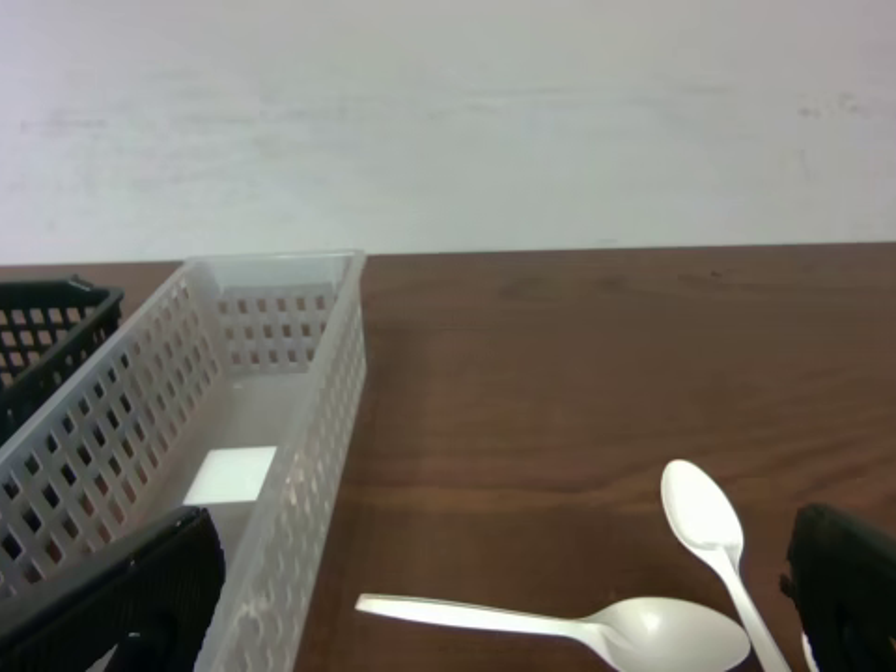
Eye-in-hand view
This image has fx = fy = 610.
the white basket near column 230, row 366 L/R of the fingertips: left
hand lateral shift for the spoon near column 654, row 633: 6.8 centimeters right
the spoon near column 654, row 633 vertical displacement from TCP boresight, wrist camera: 15.0 centimeters down
remaining stroke from fingertips to the white basket: 30.7 centimeters
the spoon near column 654, row 633 offset from the gripper tips along pointing direction: 10.8 centimeters
